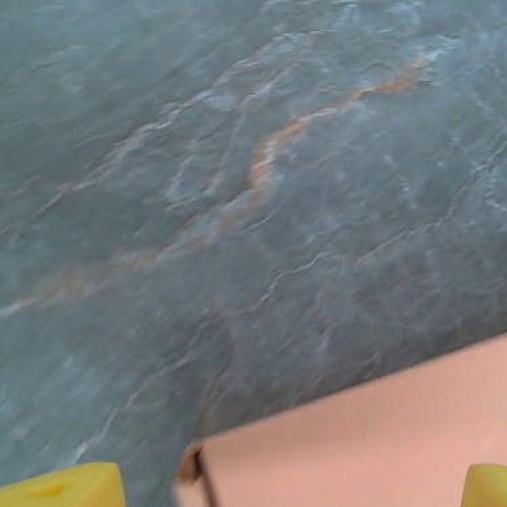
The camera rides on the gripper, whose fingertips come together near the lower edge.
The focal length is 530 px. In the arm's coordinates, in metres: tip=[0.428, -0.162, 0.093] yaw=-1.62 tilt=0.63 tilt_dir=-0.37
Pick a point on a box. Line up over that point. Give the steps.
Box: at (321, 506)
Spot straight below the gripper: (255, 450)
Offset right in the image ≈ 0.017 m
Offset up in the image ≈ -0.014 m
Image right, in the arm's axes = (cos(yaw), sin(yaw)) = (cos(-1.62), sin(-1.62)) = (-0.049, -0.999)
Image up, in the arm's axes = (-sin(yaw), cos(yaw)) = (0.999, -0.049)
Move = offset right * image right + offset up * image up = 0.017 * (-0.049, -0.999) + (-0.014) * (0.999, -0.049) = (-0.015, -0.016) m
Goal = tip + move = (0.428, -0.162) + (-0.015, -0.016) = (0.413, -0.178) m
Length of the move = sqrt((-0.015)^2 + (-0.016)^2) = 0.022 m
Lined up already (within 0.02 m)? 0.022 >= 0.02, so no
